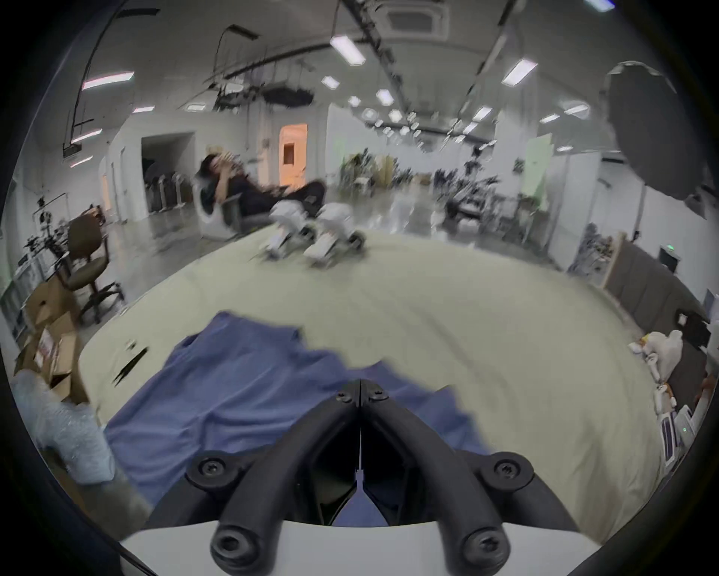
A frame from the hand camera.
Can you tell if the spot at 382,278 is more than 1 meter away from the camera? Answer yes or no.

No.

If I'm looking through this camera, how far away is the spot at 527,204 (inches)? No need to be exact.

115

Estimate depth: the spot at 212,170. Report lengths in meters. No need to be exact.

1.15

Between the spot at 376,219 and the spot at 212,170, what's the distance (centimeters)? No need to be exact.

247

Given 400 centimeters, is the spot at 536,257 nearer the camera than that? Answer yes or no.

Yes.

